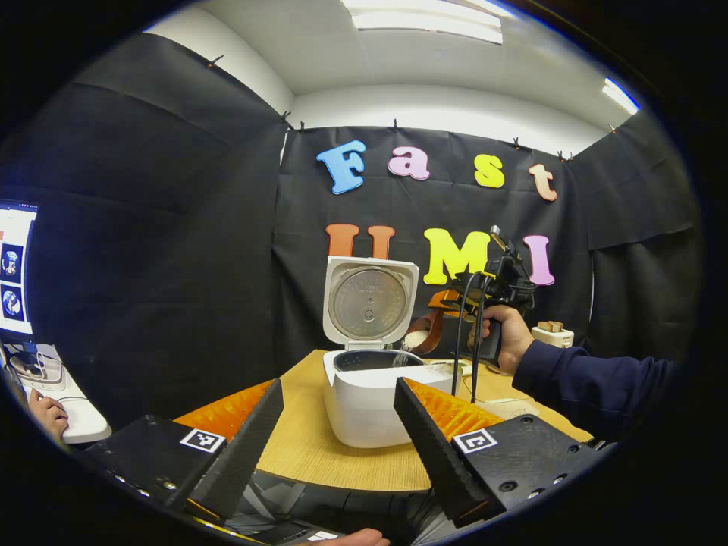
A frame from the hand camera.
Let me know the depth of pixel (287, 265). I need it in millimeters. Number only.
1028

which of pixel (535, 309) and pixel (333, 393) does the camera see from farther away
pixel (535, 309)

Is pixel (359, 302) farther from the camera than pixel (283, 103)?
No.

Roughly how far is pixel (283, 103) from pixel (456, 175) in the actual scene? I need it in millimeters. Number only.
1493

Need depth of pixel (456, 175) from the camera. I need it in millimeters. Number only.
1070

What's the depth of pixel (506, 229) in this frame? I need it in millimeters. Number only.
1018

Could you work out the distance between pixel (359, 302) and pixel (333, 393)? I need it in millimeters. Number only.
268

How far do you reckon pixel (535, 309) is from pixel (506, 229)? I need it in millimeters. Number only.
459

